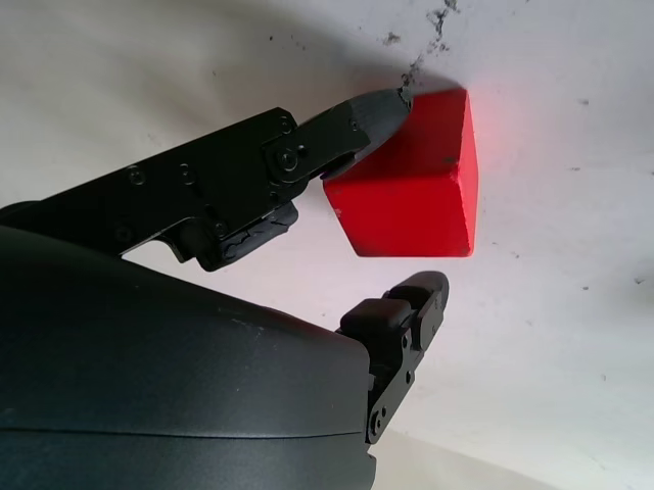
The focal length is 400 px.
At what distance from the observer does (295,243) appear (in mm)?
267

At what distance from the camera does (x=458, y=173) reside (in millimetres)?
123

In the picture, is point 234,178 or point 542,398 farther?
point 542,398

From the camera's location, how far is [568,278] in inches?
8.71

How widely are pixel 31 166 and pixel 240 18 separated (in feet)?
0.706

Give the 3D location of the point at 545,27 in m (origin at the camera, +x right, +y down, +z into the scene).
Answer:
(0.067, -0.071, 0.128)

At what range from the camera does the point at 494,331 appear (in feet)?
0.948

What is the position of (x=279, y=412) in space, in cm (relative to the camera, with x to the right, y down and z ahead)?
(-1.0, 3.0, 7.1)

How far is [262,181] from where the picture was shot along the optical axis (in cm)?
9.2

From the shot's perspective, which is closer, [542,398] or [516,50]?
[516,50]

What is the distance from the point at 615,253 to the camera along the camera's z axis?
19.8cm

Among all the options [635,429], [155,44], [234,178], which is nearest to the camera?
[234,178]

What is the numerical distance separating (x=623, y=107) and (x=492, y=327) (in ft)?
0.591

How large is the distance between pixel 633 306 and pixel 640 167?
105 mm

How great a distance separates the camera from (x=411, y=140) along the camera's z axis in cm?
13.9

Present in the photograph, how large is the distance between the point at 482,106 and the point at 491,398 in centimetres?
32.6

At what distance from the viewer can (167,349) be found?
57mm

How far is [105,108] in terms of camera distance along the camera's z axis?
0.693 ft

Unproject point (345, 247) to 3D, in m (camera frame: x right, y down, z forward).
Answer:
(0.006, 0.001, 0.255)

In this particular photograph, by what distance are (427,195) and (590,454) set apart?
0.461 metres

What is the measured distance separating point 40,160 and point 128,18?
0.155 meters

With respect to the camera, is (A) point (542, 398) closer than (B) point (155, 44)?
No

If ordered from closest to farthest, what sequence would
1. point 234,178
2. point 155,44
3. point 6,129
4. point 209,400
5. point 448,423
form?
point 209,400 → point 234,178 → point 155,44 → point 6,129 → point 448,423
